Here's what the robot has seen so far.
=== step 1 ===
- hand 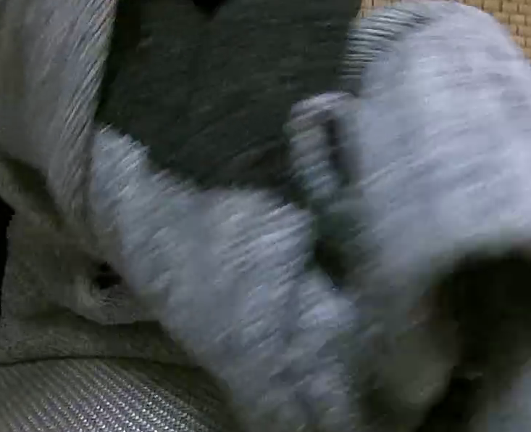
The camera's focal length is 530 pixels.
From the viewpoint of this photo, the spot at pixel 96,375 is 0.25 meters away.
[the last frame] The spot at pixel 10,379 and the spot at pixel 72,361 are 0.04 meters apart.
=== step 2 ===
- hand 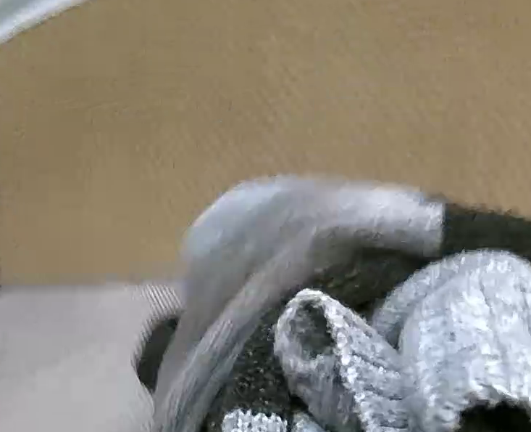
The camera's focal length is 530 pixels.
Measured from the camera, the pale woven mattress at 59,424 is 0.39 meters away.
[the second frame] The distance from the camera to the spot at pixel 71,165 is 0.73 meters.
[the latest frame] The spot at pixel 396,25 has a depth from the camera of 0.53 meters.
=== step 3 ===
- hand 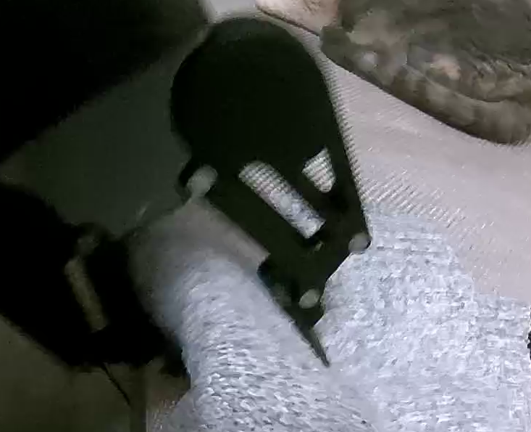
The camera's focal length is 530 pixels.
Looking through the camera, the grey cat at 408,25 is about 0.51 meters away.
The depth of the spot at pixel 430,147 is 0.49 meters.
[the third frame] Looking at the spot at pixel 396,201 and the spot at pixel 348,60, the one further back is the spot at pixel 348,60.
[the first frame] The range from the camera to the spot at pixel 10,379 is 0.26 meters.
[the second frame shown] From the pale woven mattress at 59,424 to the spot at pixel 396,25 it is 0.49 meters.
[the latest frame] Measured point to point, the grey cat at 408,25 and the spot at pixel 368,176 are 0.18 meters apart.
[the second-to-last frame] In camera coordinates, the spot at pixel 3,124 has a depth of 0.78 meters.
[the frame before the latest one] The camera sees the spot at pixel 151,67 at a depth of 0.66 meters.
